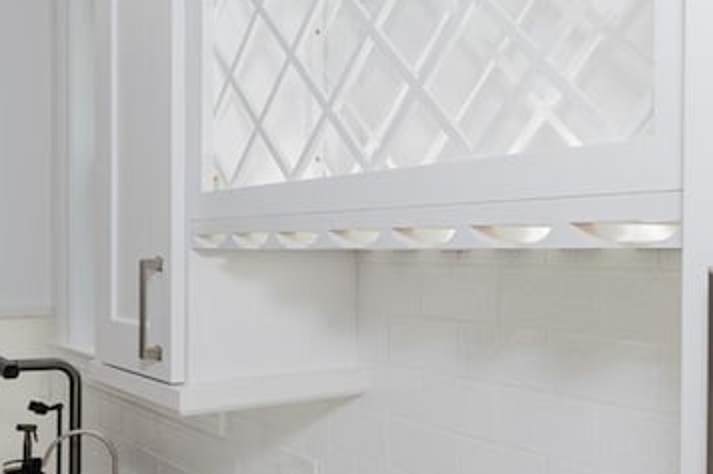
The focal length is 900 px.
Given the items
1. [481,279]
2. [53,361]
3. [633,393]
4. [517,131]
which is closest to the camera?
[517,131]

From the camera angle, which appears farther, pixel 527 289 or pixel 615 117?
pixel 527 289

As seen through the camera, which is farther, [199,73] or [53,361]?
[53,361]

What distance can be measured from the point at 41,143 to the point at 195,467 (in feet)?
3.29

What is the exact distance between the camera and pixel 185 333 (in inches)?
51.8

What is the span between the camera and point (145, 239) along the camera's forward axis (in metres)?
1.42

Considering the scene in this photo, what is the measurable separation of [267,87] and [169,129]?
177mm

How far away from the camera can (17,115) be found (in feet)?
7.62

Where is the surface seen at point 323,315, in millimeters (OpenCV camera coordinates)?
(-53, 124, 1416)

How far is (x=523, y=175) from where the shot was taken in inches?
29.7

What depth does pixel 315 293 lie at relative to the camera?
1.41 metres

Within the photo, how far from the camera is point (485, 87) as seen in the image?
33.1 inches

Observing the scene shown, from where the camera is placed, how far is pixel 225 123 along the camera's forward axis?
1.29 meters

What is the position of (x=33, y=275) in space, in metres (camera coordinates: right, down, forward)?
(-0.85, 0.10, 2.34)

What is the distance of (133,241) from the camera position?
147 centimetres

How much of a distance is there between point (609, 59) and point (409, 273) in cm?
59

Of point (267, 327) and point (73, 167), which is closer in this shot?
point (267, 327)

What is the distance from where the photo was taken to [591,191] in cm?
69

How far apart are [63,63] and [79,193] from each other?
1.10ft

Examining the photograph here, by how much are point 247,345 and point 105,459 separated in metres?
1.17

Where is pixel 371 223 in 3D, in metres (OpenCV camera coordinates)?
(0.02, -0.01, 0.94)

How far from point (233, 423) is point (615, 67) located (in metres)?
1.12

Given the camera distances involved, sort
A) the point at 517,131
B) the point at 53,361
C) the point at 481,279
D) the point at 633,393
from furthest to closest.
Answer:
the point at 53,361 > the point at 481,279 > the point at 633,393 > the point at 517,131
